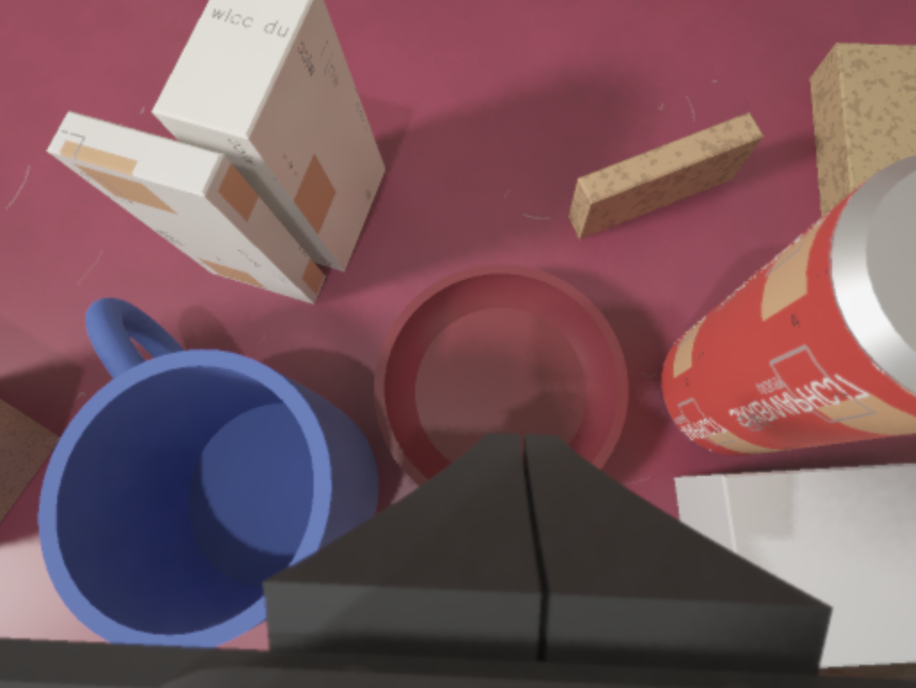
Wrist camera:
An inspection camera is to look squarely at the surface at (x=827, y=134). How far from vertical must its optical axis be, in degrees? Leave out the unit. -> 90
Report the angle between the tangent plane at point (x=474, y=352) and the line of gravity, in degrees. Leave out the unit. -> 90
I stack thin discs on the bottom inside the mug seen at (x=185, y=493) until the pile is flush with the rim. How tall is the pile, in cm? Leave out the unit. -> 6.8
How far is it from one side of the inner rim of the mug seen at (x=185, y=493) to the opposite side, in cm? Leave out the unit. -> 7.0
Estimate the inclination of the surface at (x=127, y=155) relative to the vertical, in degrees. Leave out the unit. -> 90
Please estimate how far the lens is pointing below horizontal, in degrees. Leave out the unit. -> 76
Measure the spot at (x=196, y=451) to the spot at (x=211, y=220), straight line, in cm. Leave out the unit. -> 9.8
